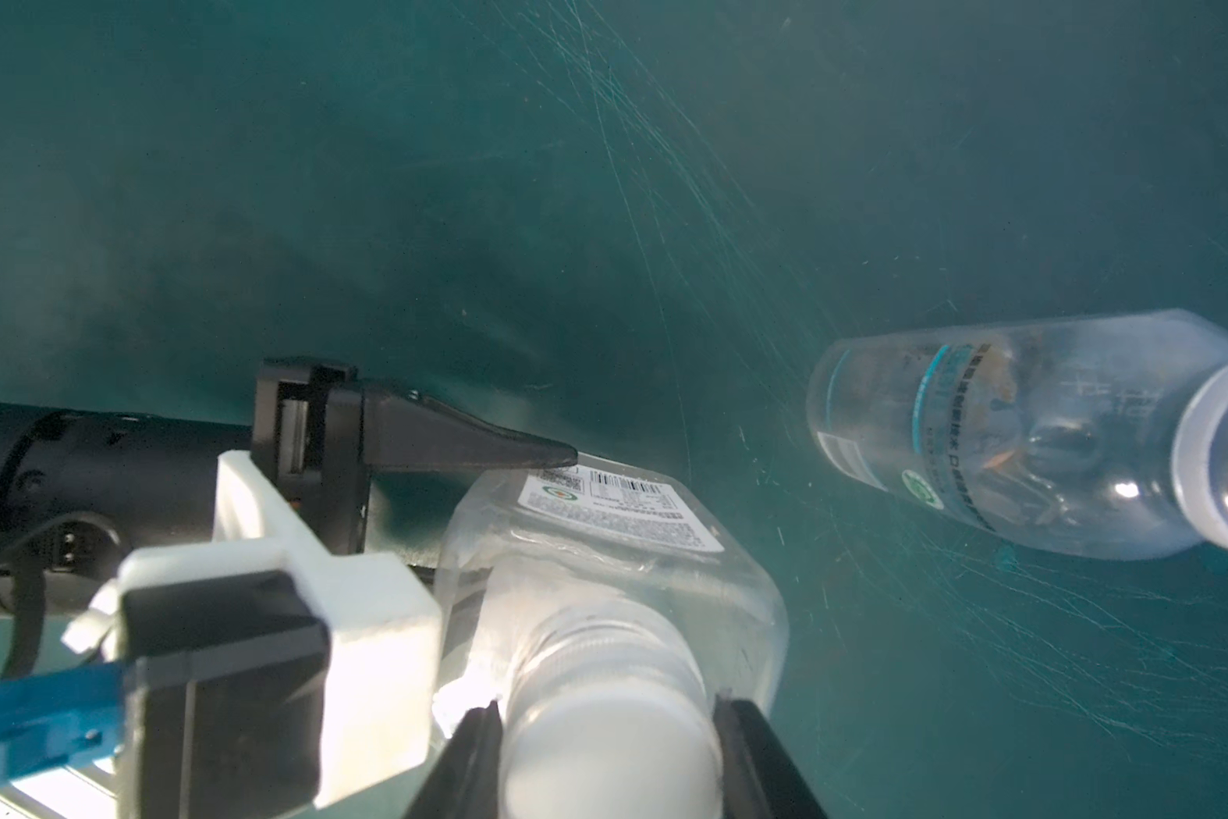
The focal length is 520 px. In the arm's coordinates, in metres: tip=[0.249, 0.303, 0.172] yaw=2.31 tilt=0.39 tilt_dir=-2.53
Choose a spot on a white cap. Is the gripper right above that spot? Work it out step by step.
White cap: pixel (611, 811)
Where the gripper would land: (593, 738)
Error right in the image ≈ 0.002 m
Error up in the image ≈ -0.003 m
Image right, in the arm's axes = (cos(yaw), sin(yaw)) = (cos(2.31), sin(2.31)) = (-0.674, 0.739)
Image up, in the arm's axes = (-sin(yaw), cos(yaw)) = (-0.739, -0.674)
Move = error right × image right + error up × image up = 0.002 × (-0.674, 0.739) + (-0.003) × (-0.739, -0.674) = (0.001, 0.004) m
Goal = tip + move = (0.249, 0.303) + (0.001, 0.004) = (0.250, 0.307) m
Distance to move = √(0.001² + 0.004²) = 0.004 m
Lined up (within 0.02 m)? 0.004 < 0.02, so yes
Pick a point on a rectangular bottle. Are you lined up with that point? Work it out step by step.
Rectangular bottle: pixel (619, 525)
Where the gripper would land: (593, 738)
Error right in the image ≈ 0.010 m
Error up in the image ≈ 0.025 m
Image right, in the arm's axes = (cos(yaw), sin(yaw)) = (cos(2.31), sin(2.31)) = (-0.674, 0.739)
Image up, in the arm's axes = (-sin(yaw), cos(yaw)) = (-0.739, -0.674)
Move = error right × image right + error up × image up = 0.010 × (-0.674, 0.739) + 0.025 × (-0.739, -0.674) = (-0.025, -0.009) m
Goal = tip + move = (0.249, 0.303) + (-0.025, -0.009) = (0.224, 0.294) m
Distance to move = √((-0.025)² + (-0.009)²) = 0.027 m
Lined up (within 0.02 m)? 0.027 ≥ 0.02, so no
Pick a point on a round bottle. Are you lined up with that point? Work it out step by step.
Round bottle: pixel (1016, 454)
Where the gripper would land: (593, 738)
Error right in the image ≈ 0.120 m
Error up in the image ≈ 0.044 m
Image right, in the arm's axes = (cos(yaw), sin(yaw)) = (cos(2.31), sin(2.31)) = (-0.674, 0.739)
Image up, in the arm's axes = (-sin(yaw), cos(yaw)) = (-0.739, -0.674)
Move = error right × image right + error up × image up = 0.120 × (-0.674, 0.739) + 0.044 × (-0.739, -0.674) = (-0.113, 0.059) m
Goal = tip + move = (0.249, 0.303) + (-0.113, 0.059) = (0.136, 0.362) m
Distance to move = √((-0.113)² + 0.059²) = 0.127 m
Lined up (within 0.02 m)? 0.127 ≥ 0.02, so no
